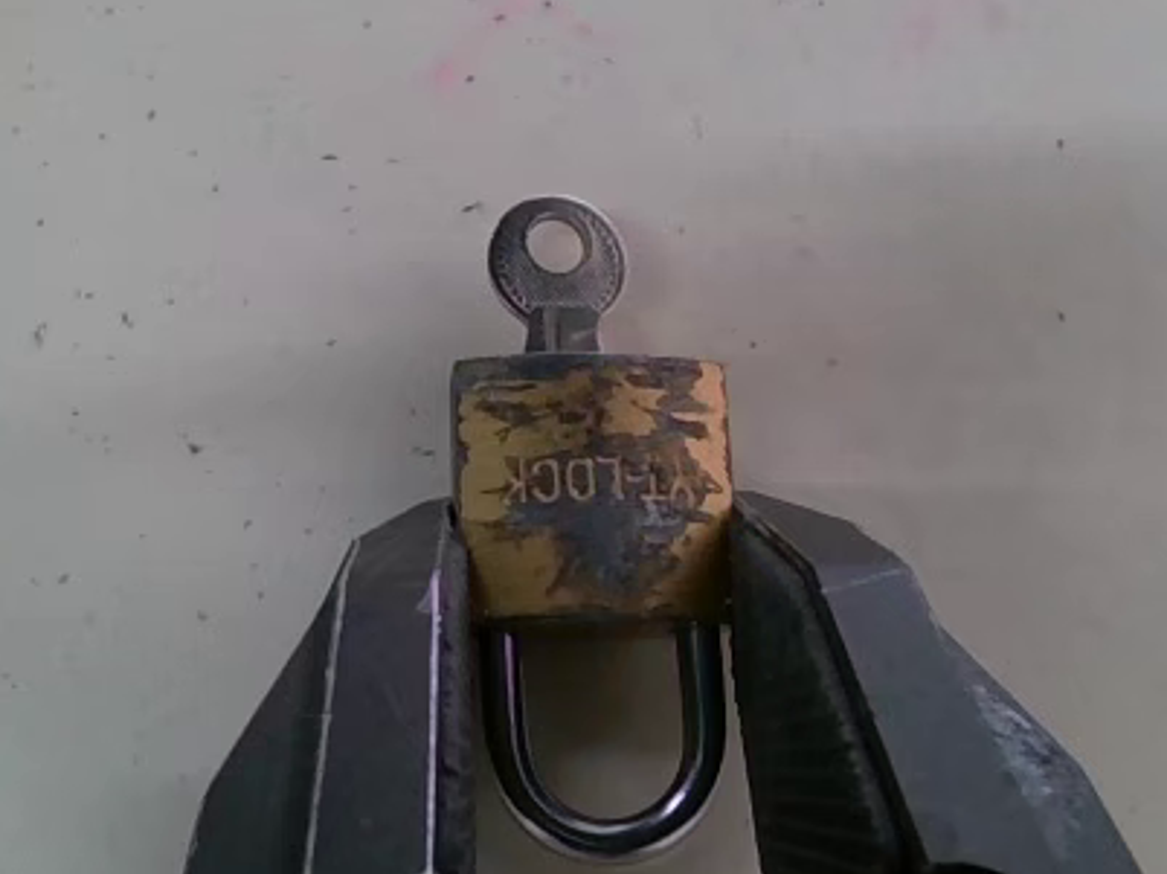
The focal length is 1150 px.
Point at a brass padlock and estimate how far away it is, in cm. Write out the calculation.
Pixel: (593, 457)
Endpoints: (592, 210), (592, 858)
Size in pixels = 858 - 210 = 648 px
True size: about 5.6 cm
Distance from the camera = focal length * true size / size in pixels = 1150 * 5.6 / 648 = 9.9 cm
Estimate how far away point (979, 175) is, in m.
0.121
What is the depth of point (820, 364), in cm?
11.6
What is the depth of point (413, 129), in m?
0.121
